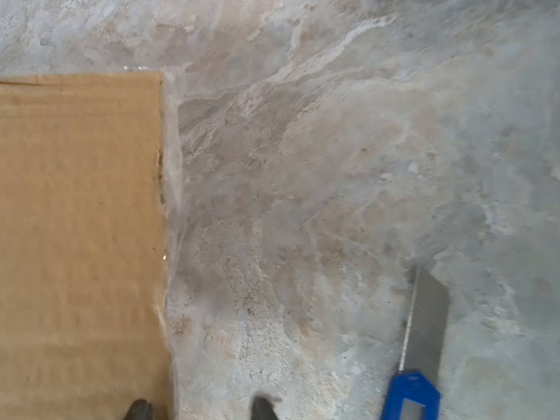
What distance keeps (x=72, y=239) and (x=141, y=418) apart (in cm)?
5.0

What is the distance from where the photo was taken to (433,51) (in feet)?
0.888

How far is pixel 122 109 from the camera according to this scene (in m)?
0.110

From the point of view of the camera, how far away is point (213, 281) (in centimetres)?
23.9

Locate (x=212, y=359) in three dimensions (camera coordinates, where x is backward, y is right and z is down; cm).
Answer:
(-22.8, -4.4, 9.0)

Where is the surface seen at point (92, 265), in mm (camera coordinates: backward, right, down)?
(-93, -53, 15)

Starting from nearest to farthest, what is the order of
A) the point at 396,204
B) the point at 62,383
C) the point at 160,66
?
the point at 62,383 → the point at 396,204 → the point at 160,66

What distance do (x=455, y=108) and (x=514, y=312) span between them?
0.116 metres

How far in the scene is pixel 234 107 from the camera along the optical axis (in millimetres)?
269

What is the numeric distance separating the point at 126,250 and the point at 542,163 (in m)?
0.245

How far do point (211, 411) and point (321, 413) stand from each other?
6.6 cm

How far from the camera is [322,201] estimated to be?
25.0 cm

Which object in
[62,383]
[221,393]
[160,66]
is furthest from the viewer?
[160,66]

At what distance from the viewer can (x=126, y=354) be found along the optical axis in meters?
0.088

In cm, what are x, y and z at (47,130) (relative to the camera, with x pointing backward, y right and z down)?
(-10.2, -7.4, -2.4)

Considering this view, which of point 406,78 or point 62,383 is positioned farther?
point 406,78

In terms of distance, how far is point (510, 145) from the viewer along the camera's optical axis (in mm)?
254

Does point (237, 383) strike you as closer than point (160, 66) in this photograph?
Yes

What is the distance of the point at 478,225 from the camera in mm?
244

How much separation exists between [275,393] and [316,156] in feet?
0.470

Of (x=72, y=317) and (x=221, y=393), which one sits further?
(x=221, y=393)

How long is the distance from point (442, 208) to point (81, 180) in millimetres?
212

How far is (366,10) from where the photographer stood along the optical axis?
0.281 meters
